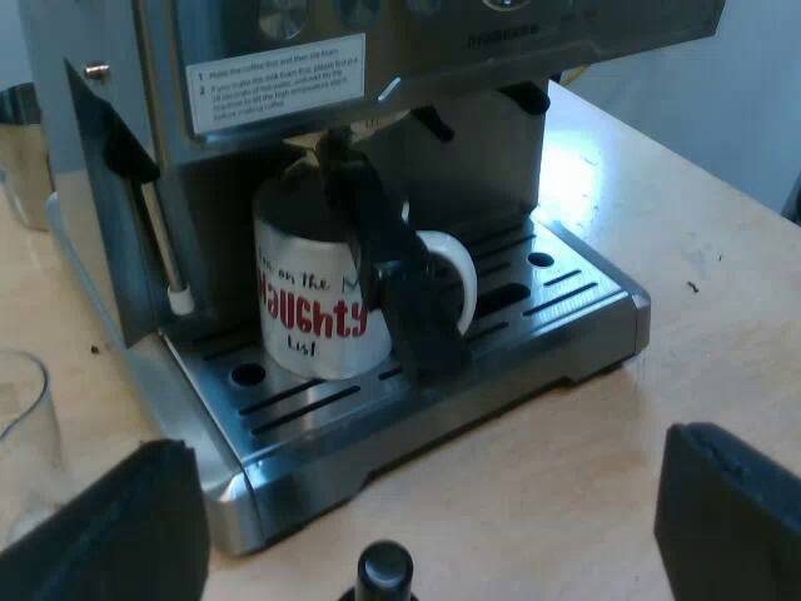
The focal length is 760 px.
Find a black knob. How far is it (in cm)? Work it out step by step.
Location: (384, 571)
Opposite edges: (357, 570), (413, 570)
Size in the image = 413 - 357 = 56 px
Physical size ≈ 2.5 cm
Depth = focal length * physical size / size in the image = 760 * 2.5 / 56 = 33.9 cm
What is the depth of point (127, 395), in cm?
48.0
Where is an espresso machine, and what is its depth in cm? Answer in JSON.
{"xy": [274, 75], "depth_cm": 26.6}
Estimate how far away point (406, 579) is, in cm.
32.7
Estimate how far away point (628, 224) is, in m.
0.67
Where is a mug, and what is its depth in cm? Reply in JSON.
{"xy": [313, 301], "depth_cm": 38.6}
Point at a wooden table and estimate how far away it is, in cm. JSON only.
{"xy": [588, 412], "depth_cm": 50.1}
